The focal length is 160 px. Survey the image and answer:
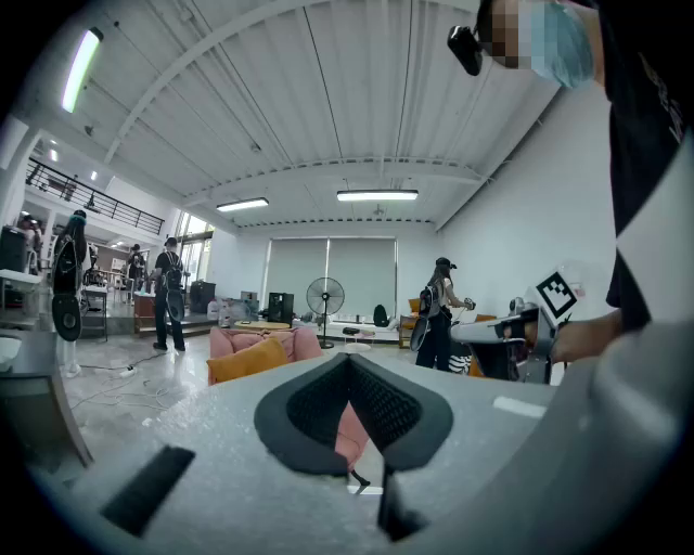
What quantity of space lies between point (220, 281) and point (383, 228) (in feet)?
16.492

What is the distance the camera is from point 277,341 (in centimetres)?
84.0

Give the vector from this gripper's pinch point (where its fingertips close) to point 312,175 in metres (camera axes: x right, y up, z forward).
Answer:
(-0.491, 1.470, 2.040)

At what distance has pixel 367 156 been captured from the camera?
1937mm

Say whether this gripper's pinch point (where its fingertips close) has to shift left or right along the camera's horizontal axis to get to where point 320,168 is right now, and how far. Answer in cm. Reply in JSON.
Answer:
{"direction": "left", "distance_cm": 38.1}

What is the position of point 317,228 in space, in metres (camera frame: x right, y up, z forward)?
(-0.765, 1.172, 4.209)

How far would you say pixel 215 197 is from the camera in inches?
98.79

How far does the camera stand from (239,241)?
4.462 metres

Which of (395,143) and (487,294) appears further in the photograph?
(487,294)

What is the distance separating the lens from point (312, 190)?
2769 millimetres

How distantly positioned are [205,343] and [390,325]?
12.735 feet

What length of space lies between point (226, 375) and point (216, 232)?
5.913 metres

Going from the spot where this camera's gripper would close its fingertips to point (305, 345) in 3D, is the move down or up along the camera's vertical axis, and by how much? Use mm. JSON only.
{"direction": "down", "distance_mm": 411}

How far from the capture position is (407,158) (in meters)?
1.902

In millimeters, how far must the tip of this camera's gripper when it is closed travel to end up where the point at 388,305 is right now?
4016

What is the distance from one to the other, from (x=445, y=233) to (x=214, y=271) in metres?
6.728

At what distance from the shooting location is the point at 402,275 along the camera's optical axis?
12.686 ft

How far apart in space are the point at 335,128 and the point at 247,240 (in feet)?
13.509

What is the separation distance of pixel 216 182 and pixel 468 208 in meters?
4.653

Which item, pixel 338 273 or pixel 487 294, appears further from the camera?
pixel 338 273

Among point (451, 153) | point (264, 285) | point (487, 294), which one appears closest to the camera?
point (451, 153)

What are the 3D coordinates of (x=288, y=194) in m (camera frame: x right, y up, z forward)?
(-1.104, 1.508, 2.898)

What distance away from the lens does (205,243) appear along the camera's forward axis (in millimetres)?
4707

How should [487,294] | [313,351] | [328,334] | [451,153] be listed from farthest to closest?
[328,334], [487,294], [451,153], [313,351]

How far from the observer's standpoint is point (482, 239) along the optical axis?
2191 millimetres

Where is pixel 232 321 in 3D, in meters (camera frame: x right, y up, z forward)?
(-2.765, -1.199, 3.436)

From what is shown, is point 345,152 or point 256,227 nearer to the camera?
point 345,152
